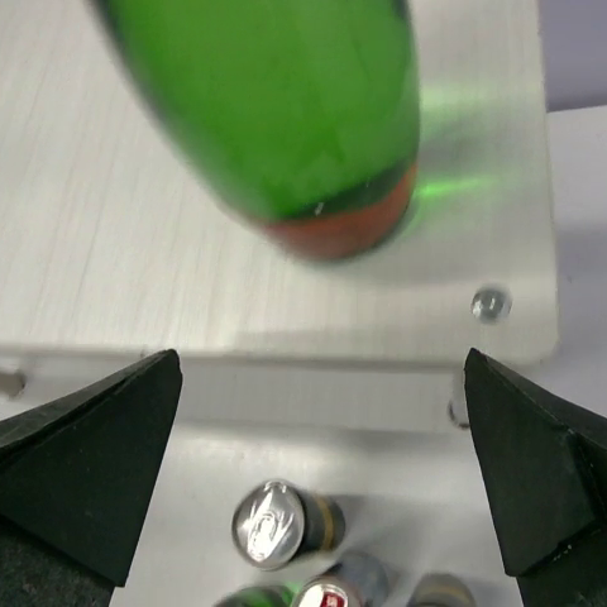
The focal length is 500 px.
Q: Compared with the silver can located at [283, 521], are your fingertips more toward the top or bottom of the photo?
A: top
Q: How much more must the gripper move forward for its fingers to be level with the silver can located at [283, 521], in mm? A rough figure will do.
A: 20
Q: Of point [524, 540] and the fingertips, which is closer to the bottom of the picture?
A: point [524, 540]
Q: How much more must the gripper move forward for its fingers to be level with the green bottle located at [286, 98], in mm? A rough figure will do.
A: 22
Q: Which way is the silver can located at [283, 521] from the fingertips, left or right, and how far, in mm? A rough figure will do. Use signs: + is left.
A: 32
